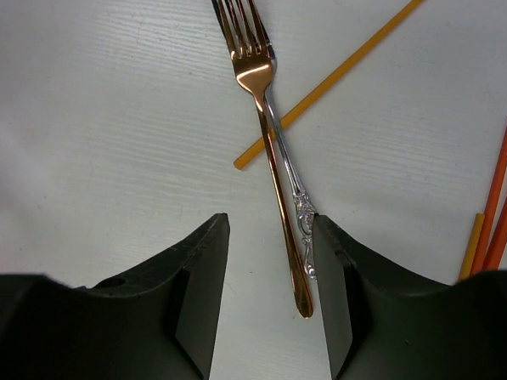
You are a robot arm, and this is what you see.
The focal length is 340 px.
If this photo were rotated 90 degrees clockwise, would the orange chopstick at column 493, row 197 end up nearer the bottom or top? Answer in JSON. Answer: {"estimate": "bottom"}
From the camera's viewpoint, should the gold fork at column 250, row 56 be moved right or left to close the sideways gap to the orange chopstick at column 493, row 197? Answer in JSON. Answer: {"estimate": "right"}
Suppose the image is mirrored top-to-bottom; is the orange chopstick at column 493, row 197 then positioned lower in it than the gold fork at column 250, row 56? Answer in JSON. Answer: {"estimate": "no"}
